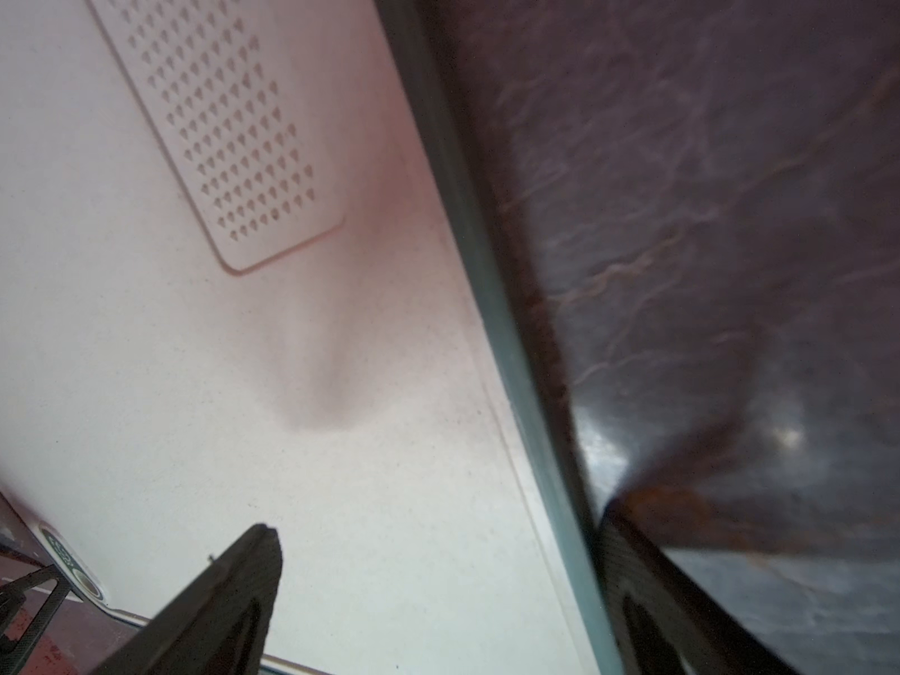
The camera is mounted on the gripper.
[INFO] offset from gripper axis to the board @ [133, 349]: Left: 10.0 centimetres and up: 2.8 centimetres
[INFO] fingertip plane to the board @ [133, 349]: 4.6 centimetres
